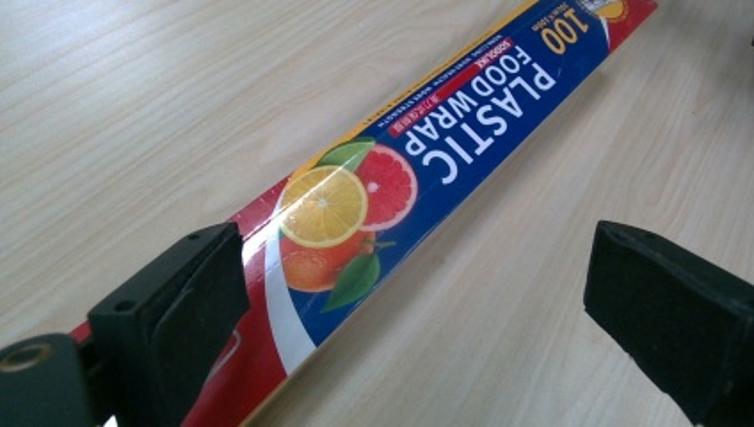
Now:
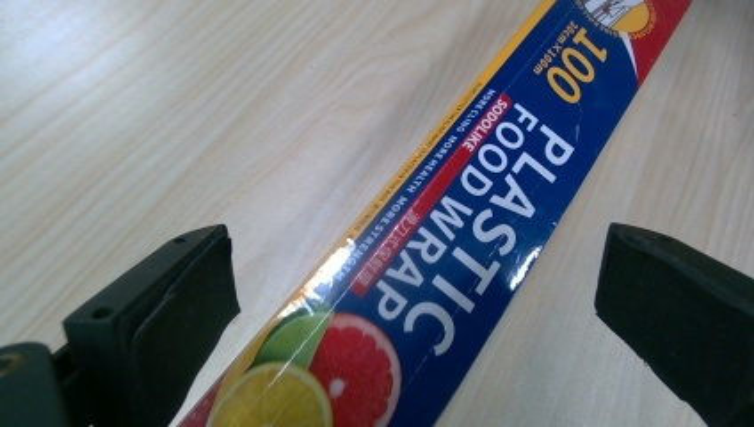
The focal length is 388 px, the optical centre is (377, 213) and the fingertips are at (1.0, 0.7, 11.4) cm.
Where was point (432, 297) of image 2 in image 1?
[444, 148]
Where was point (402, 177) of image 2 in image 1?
[429, 76]
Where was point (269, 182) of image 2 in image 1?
[317, 100]
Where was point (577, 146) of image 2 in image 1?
[558, 81]
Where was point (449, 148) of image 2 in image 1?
[464, 64]
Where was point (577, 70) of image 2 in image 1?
[564, 34]
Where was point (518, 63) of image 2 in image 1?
[521, 21]
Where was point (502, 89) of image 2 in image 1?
[507, 35]
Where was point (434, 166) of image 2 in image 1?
[453, 72]
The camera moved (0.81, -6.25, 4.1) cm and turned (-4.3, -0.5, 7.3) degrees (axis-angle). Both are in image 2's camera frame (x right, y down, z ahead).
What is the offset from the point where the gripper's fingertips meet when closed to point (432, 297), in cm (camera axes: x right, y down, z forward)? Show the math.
In image 1: (444, 148)
Lens distortion: small
Corrected for the turn = (444, 148) rotated by (4.3, 0.5, -7.3) degrees = (438, 109)
Disparity in y = 109 - 297 = -188 px
Pixels from centre = 109 - 213 = -104 px
Depth = (focal length * move down - pixels from centre * move ahead) / disparity = (388 * (-6.25) - (-104) * 4.1) / (-188) = (-2425 - (-426.4)) / (-188) = -1998.6 / (-188) = 10.6 cm
Right of the camera = (x - centre x) * depth / focal length = (432 - 377) * 10.6 / 388 = 1.5 cm
Down from the camera = (y - centre y) * depth / focal length = (297 - 213) * 10.6 / 388 = 2.3 cm
Offset = (right, down, depth) - fingertips = (1.5, 2.3, 10.6) - (1.0, 0.7, 11.4) = (0.5, 1.6, -0.8) cm
Would closing now pinch that exact spot? maybe
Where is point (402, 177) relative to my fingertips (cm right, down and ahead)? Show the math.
In image 1: (429, 76)
Lens distortion: small
Corrected for the turn = (429, 76) rotated by (4.3, 0.5, -7.3) degrees = (414, 36)
Disparity in y = 36 - 177 = -141 px
Pixels from centre = 36 - 213 = -177 px
Depth = (focal length * move down - pixels from centre * move ahead) / disparity = (388 * (-6.25) - (-177) * 4.1) / (-141) = (-2425 - (-725.7)) / (-141) = -1699.3 / (-141) = 12.1 cm
Right of the camera = (x - centre x) * depth / focal length = (402 - 377) * 12.1 / 388 = 0.8 cm
Down from the camera = (y - centre y) * depth / focal length = (177 - 213) * 12.1 / 388 = -1.1 cm
Offset = (right, down, depth) - fingertips = (0.8, -1.1, 12.1) - (1.0, 0.7, 11.4) = (-0.2, -1.8, 0.7) cm
Would closing now pinch that exact spot? maybe
